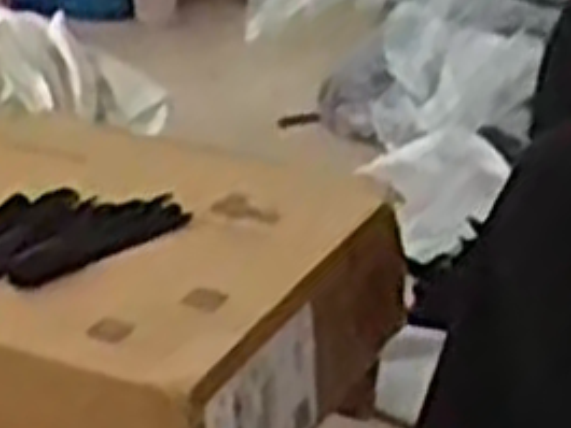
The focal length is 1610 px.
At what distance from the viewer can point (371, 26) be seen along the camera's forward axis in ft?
7.794

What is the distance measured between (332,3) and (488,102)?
522mm

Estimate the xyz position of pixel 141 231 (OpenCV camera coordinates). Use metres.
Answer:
(-0.108, 0.013, 1.204)

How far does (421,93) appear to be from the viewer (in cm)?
216.5

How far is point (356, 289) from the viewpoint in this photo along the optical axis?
1.240m

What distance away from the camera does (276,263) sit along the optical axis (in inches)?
45.66

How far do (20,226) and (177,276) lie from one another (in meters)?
0.131

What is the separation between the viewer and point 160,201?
1230 millimetres

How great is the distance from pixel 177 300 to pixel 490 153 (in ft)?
2.986

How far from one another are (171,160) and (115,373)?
0.334m

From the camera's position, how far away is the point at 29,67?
7.016ft

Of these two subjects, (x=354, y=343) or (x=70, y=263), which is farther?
(x=354, y=343)

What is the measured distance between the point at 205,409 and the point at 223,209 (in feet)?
0.824

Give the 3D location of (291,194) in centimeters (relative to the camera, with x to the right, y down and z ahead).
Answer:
(0.5, -1.5, 125.0)

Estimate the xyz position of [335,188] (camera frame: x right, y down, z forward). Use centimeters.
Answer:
(3.9, -2.0, 126.8)

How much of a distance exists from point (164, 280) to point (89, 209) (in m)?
0.119

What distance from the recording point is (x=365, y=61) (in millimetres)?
2329

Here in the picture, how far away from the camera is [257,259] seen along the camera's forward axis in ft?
3.827

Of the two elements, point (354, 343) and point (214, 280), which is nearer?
point (214, 280)

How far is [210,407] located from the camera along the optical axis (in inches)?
40.55
